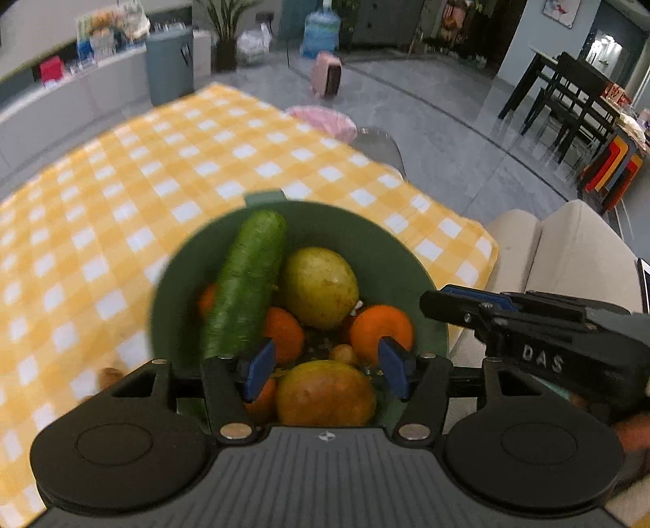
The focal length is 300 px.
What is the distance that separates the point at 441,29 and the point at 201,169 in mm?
4882

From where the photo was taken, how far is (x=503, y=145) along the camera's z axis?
63.82 inches

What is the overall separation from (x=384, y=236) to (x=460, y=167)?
4.207 feet

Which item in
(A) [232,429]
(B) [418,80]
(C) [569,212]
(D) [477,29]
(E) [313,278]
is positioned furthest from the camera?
(D) [477,29]

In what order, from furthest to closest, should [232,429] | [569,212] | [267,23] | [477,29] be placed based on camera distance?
[477,29] → [267,23] → [569,212] → [232,429]

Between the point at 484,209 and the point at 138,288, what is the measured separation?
124.1cm

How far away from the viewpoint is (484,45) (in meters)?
3.620

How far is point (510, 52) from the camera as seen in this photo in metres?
2.672

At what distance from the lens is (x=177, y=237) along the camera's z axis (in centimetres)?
29.5

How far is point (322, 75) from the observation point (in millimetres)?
1354

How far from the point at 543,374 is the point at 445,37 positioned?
5.079 m

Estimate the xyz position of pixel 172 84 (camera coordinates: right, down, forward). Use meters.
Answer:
(-0.775, -0.930, 1.164)

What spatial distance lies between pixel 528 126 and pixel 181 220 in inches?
109.17

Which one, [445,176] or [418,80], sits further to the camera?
[418,80]

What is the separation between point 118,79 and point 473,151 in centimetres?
194.4

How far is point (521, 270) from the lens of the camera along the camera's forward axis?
387 mm

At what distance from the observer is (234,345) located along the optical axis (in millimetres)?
168

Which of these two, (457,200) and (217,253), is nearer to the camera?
(217,253)

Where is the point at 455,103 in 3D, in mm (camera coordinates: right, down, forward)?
(958, -1243, 1873)

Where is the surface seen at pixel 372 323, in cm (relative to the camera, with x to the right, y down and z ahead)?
(3.3, 3.8, 21.5)

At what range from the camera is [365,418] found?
0.175 metres

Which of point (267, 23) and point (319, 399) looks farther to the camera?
point (267, 23)

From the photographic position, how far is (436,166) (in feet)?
4.058
